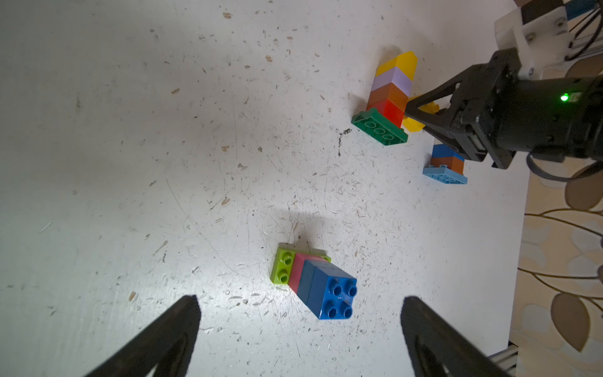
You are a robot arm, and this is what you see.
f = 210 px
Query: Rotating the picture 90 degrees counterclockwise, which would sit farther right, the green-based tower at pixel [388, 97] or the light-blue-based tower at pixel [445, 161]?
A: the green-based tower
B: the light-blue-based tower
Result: B
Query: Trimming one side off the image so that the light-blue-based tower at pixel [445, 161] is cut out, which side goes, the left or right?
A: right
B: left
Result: A
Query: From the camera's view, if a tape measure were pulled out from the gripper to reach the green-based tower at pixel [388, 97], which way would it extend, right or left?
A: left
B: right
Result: B
